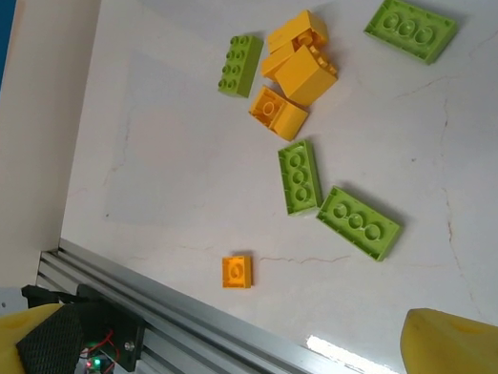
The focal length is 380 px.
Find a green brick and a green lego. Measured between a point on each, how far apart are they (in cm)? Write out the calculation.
Green brick: at (372, 232), depth ~ 28.5 cm
Green lego: at (419, 31), depth ~ 27.7 cm
Offset in the image plane ~ 15.4 cm
Depth offset = 28.5 - 27.7 = 0.8 cm
Distance = sqrt(offset in the image plane**2 + depth offset**2) = sqrt(15.4**2 + 0.8**2) = 15.4 cm
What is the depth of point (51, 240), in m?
0.79
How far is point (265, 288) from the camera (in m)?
0.36
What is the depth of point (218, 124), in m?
0.44
